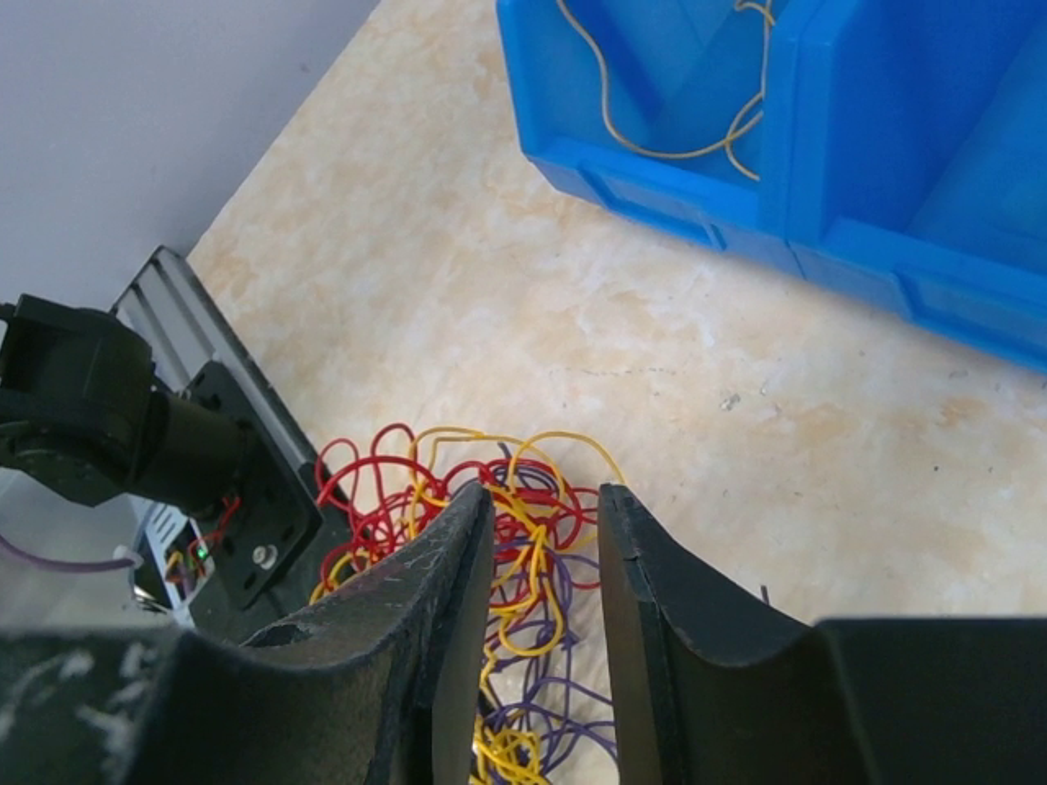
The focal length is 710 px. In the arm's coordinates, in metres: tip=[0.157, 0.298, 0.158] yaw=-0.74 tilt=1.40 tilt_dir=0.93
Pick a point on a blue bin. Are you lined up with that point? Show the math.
Blue bin: pixel (1002, 148)
Spot straight below the gripper: (755, 618)
Offset right in the picture ≈ 0.124 m
Offset up in the picture ≈ 0.165 m
Picture right, in the arm's axes = (cos(yaw), sin(yaw)) = (cos(-0.74), sin(-0.74)) = (0.738, -0.674)
Picture up, in the arm's axes = (-sin(yaw), cos(yaw)) = (0.674, 0.738)
Move = offset right · picture right + offset up · picture up = 0.124 · (0.738, -0.674) + 0.165 · (0.674, 0.738) = (0.203, 0.038) m
New position = tip + move = (0.157, 0.298) + (0.203, 0.038) = (0.360, 0.336) m
Distance to move = √(0.203² + 0.038²) = 0.207 m
Lined up (within 0.02 m)? 0.207 ≥ 0.02, so no
